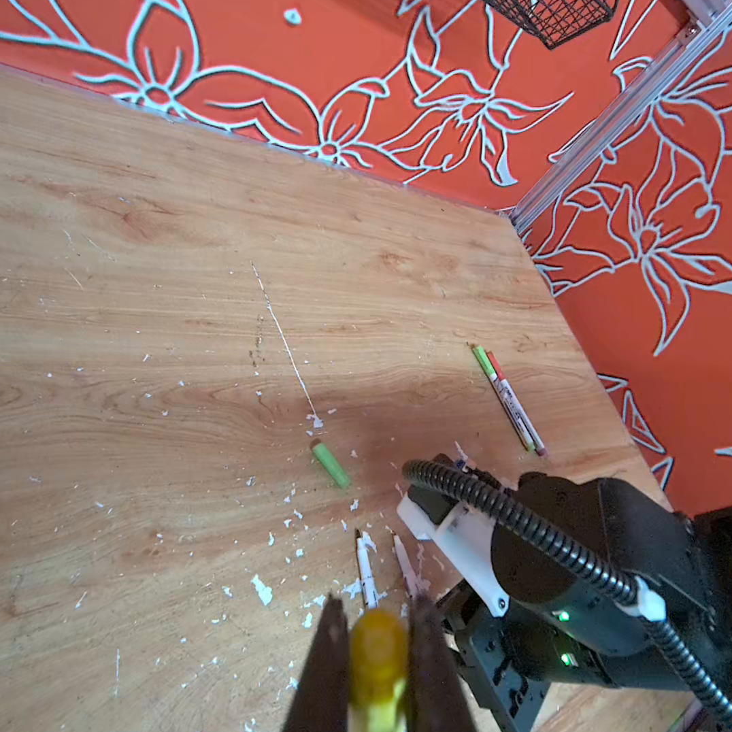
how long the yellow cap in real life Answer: 1.6 cm
